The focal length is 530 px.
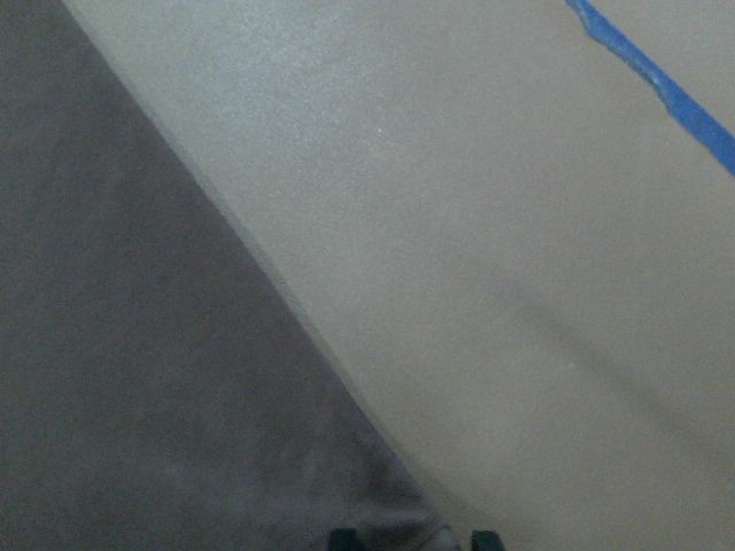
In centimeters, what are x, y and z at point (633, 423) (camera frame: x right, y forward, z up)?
(7.9, 15.8, -4.5)

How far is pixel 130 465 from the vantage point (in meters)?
0.167

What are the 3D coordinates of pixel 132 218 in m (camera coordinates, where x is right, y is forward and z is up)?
(-0.085, 0.191, 0.020)

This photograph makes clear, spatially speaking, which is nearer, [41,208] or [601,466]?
[601,466]

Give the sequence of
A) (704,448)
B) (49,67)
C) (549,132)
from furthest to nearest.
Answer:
(49,67)
(549,132)
(704,448)

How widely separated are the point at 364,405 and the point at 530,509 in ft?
0.186

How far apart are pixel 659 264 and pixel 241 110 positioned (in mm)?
155

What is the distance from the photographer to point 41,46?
0.215m

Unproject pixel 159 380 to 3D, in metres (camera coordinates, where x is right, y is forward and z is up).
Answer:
(-0.069, 0.174, -0.035)

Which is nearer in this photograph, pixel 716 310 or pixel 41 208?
pixel 716 310

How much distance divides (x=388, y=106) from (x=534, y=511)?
0.143m

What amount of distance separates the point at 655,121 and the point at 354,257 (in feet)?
0.376

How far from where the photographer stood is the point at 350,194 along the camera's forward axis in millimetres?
186

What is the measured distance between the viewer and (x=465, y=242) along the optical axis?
0.178 metres

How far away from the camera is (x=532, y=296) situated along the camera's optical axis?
171 mm

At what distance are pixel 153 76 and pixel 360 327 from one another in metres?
0.129

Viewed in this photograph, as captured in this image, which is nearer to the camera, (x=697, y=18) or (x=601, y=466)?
(x=601, y=466)

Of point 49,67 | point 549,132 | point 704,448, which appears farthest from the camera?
point 49,67

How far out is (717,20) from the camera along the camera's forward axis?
19.2 cm

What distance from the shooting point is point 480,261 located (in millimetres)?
176

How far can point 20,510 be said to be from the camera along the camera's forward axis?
0.544 feet

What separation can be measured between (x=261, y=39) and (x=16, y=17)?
0.352 feet

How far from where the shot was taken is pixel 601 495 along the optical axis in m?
0.154
